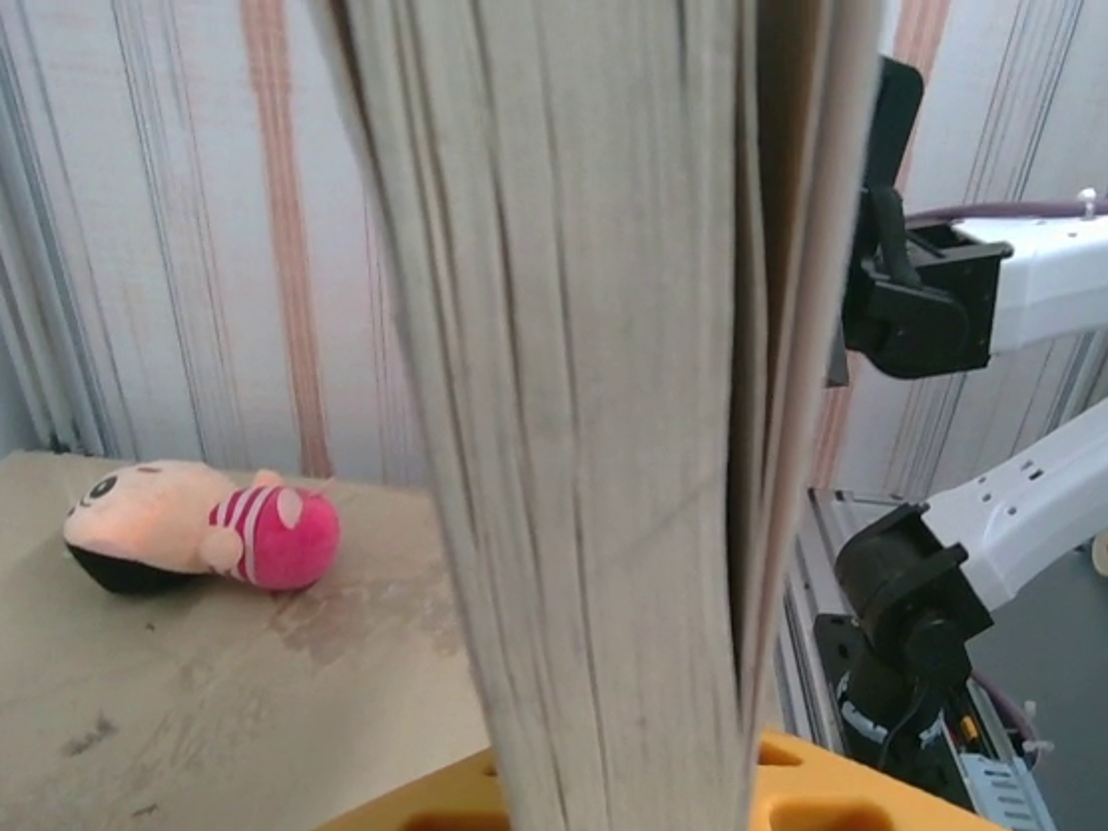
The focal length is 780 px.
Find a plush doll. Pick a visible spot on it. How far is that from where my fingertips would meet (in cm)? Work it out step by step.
Where the fingertips would meet: at (636, 756), depth ≈ 9.4 cm
Plush doll: at (162, 523), depth ≈ 54.2 cm
Forward = object depth - fingertip depth = 54.2 - 9.4 = 44.8 cm
Right of the fingertips ≈ -32.9 cm
Down from the fingertips ≈ 0.1 cm
Straight-line distance = sqrt(forward^2 + right^2 + down^2) = sqrt(44.8^2 + (-32.9)^2 + 0.1^2) = 55.6 cm
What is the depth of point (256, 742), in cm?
47.6
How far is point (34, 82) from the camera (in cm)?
64.3
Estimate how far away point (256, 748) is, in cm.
47.3
